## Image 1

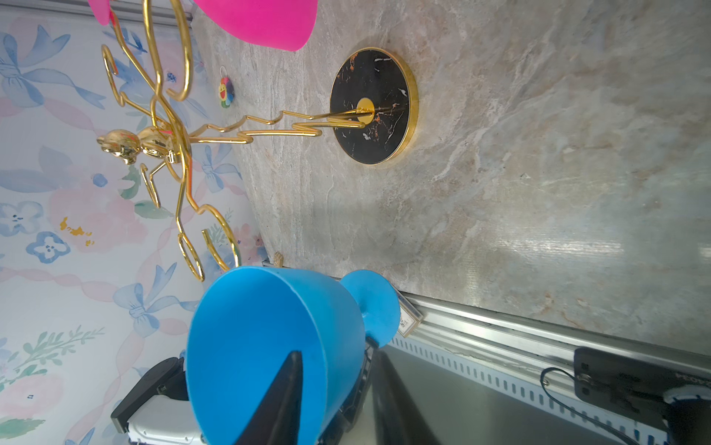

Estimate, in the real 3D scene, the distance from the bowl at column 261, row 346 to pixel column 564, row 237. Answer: Somewhere around 33.6 cm.
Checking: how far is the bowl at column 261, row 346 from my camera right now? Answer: About 14.9 cm from the camera.
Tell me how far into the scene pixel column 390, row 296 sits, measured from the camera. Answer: The depth is 24.3 cm.
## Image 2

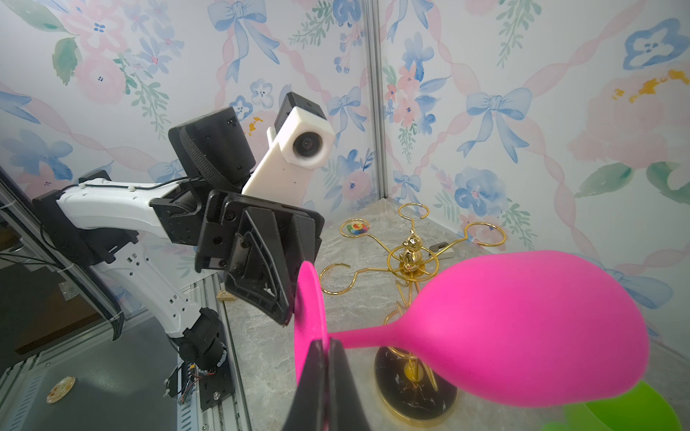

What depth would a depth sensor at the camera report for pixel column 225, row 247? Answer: 18.6 cm from the camera.
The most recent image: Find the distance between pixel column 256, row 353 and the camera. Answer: Approximately 57.2 cm.
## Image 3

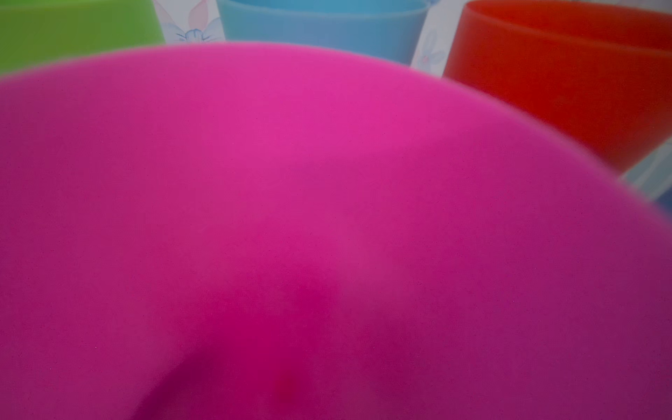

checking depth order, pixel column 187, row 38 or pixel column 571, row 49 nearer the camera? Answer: It's pixel column 571, row 49.
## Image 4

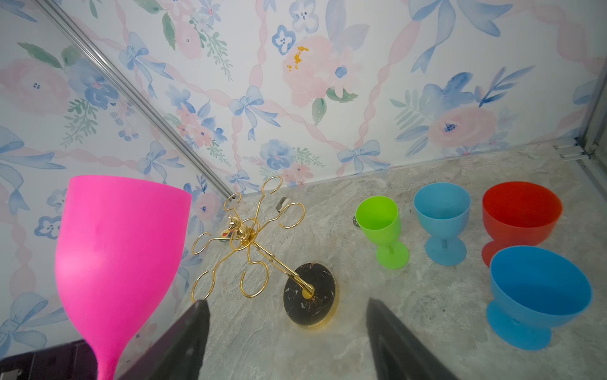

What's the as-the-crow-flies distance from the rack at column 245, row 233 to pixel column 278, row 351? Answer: My estimate is 33.0 cm.
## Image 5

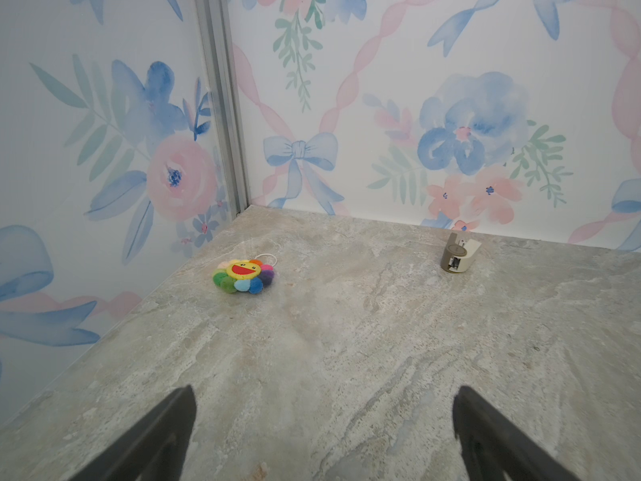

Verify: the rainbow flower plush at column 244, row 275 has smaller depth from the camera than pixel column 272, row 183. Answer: Yes.
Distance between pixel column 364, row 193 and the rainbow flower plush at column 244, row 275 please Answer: Close to 27.5 cm.
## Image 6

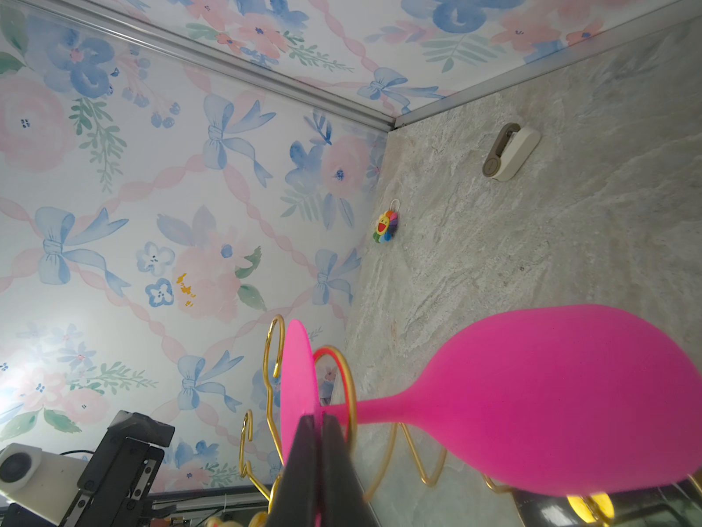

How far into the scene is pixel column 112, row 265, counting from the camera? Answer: Estimated at 56.3 cm.
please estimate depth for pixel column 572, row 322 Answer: The depth is 13.9 cm.
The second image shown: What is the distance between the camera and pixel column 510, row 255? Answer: The camera is 14.7 cm from pixel column 510, row 255.
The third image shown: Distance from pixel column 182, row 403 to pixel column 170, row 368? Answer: Roughly 1.2 cm.
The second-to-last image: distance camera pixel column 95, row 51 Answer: Somewhere near 27.8 cm.
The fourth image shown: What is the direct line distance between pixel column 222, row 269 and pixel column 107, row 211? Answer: 73.5 cm
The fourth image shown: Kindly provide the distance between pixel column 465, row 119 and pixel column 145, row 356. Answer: Around 74.1 cm, point to point.
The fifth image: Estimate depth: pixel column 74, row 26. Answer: Roughly 25.8 cm.
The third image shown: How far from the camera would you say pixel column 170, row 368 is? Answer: It's 6.9 cm away.
